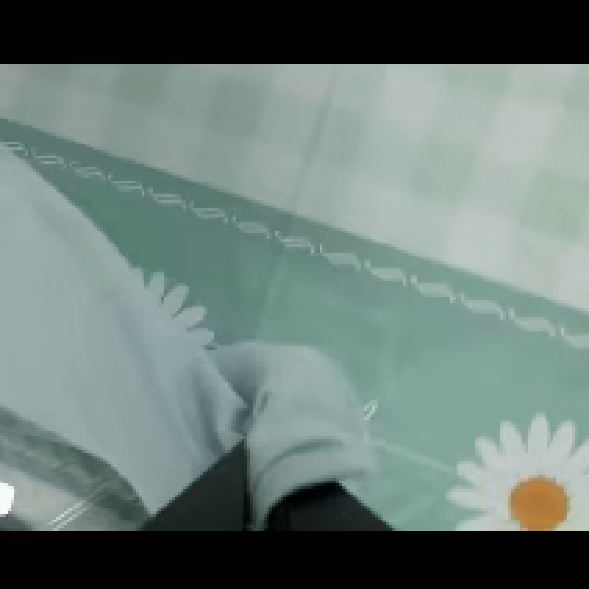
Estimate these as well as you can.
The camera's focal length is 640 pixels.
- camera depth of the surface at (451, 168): 466 mm
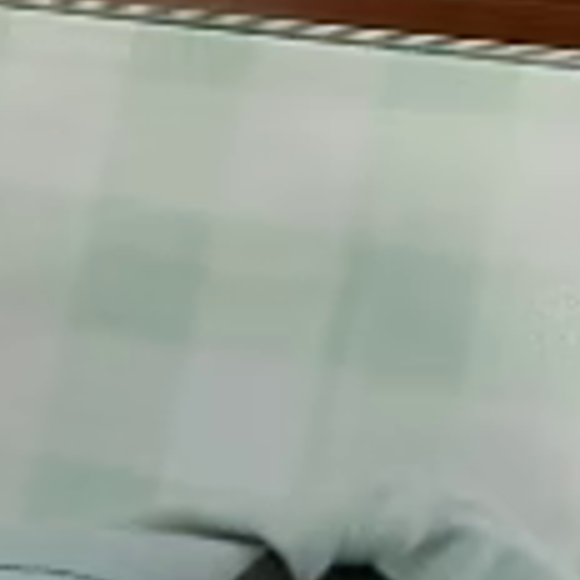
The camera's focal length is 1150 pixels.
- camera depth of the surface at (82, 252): 333 mm
